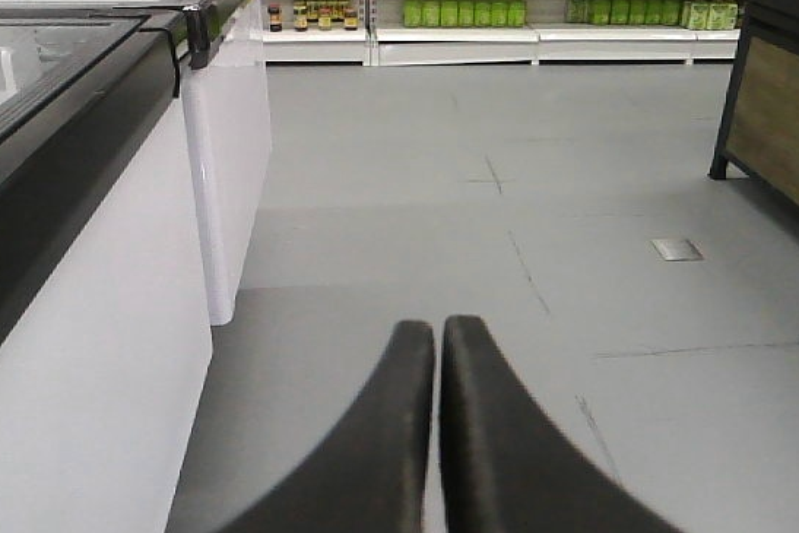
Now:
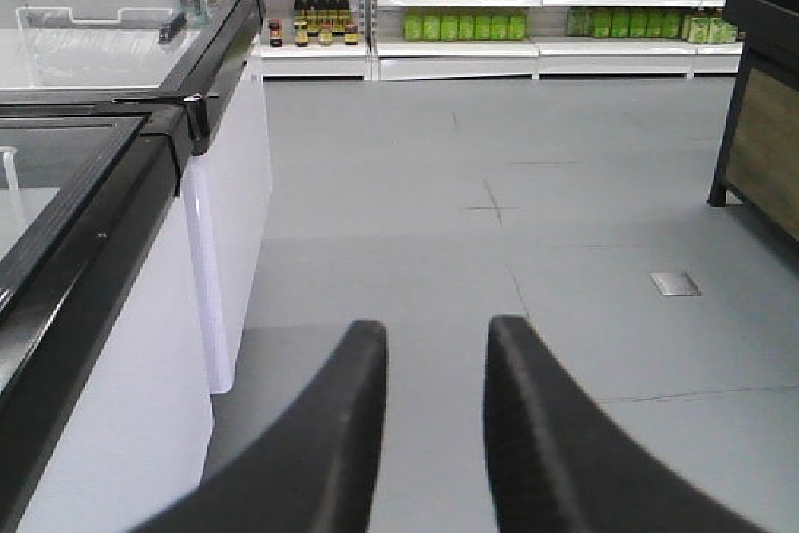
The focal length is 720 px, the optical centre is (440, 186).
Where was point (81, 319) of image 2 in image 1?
[78, 159]
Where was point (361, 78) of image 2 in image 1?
[361, 63]
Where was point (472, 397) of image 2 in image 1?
hidden
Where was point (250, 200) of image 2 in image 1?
[250, 145]
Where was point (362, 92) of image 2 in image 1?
[362, 77]
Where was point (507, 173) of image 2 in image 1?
[507, 148]
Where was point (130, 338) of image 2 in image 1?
[129, 215]
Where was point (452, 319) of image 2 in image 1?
[452, 280]
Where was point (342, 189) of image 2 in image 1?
[342, 162]
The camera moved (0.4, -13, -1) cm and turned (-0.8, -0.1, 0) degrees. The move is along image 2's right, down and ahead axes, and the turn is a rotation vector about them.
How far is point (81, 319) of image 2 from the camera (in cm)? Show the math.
Match in image 1: (78, 159)
Lens distortion: small
Without the rotation = (78, 159) rotated by (0.8, 0.1, 0) degrees = (79, 149)
Shift in y = 149 - 319 = -170 px
Pixels from centre = 149 - 186 = -37 px
Depth = (focal length · move down - pixels from centre · move ahead) / shift = (720 · (-13) - (-37) · (-1)) / (-170) = (-9360 - 37) / (-170) = -9397 / (-170) = 55.3 cm
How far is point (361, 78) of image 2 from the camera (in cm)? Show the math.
Match in image 1: (361, 63)
Lens distortion: small
Without the rotation = (361, 63) rotated by (0.8, 0.1, 0) degrees = (362, 53)
Shift in y = 53 - 78 = -25 px
Pixels from centre = 53 - 186 = -133 px
Depth = (focal length · move down - pixels from centre · move ahead) / shift = (720 · (-13) - (-133) · (-1)) / (-25) = (-9360 - 133) / (-25) = -9493 / (-25) = 379.7 cm
